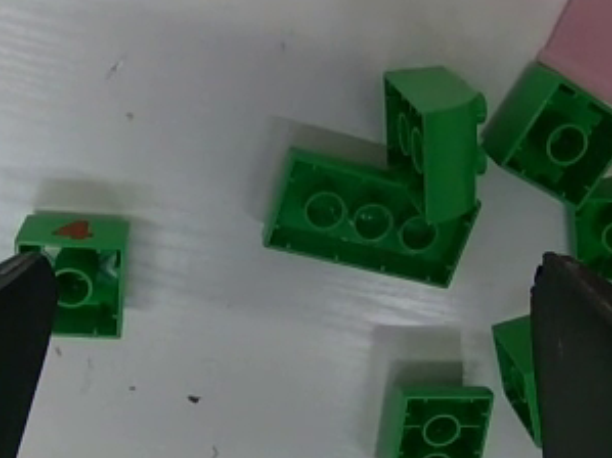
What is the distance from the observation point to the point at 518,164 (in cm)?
24.4

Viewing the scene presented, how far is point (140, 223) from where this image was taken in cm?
25.5

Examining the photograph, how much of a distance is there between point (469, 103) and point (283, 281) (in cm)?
9.2

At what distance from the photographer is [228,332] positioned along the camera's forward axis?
27.5 cm

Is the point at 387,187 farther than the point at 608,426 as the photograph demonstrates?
Yes

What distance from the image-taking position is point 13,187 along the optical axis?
24.4cm

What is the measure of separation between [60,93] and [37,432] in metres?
0.122

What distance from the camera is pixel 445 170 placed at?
21.4cm

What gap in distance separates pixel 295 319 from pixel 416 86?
93mm

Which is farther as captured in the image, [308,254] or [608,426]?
[308,254]

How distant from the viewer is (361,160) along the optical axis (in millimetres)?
256

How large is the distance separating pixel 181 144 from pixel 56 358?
8.7 centimetres

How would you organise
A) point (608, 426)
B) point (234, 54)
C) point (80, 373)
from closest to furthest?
point (608, 426) < point (234, 54) < point (80, 373)

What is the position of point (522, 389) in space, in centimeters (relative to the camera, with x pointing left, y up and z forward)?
(-7.4, -5.4, 27.7)

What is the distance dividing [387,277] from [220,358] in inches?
2.52

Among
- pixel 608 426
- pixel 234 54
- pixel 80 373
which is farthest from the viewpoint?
pixel 80 373

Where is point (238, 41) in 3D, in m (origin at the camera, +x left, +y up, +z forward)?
(0.020, 0.056, 0.236)

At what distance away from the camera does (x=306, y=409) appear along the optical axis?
11.50 inches

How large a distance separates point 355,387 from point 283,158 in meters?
0.091

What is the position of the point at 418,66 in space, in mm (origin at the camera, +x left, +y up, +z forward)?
(-35, 50, 245)

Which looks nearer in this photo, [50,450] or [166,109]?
[166,109]

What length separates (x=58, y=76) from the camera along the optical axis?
0.233 meters

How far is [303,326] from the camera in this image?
0.911 feet
